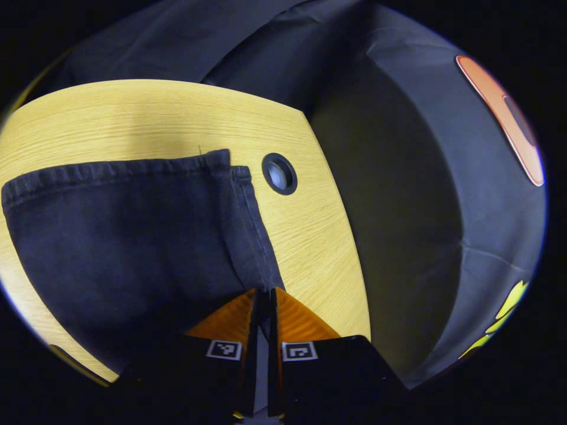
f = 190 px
Query: Seen from the camera, which is farther off, the spot at [427, 242] or the light wooden table at [144, 112]? Format: JSON
Result: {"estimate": "spot at [427, 242]"}
Query: Looking at this photo, what's the depth of the spot at [328, 156]? Give it in mm. Format: JSON
Result: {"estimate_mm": 332}
Query: How far is the spot at [298, 290] from where the picture was taken? Give it in mm. Format: JSON
Result: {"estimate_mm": 199}
Query: Work out how far the spot at [195, 128] is from the camera's viewpoint. Give it in mm. Format: JSON
Result: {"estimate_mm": 157}
Query: How far does the spot at [274, 227] lie from the point of view of this shot? Give it in mm. Format: JSON
Result: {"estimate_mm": 197}
Query: Tell me how far it is between the light wooden table at [144, 112] and the spot at [212, 141]. Give it in mm. Format: JSON
Result: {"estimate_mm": 80}
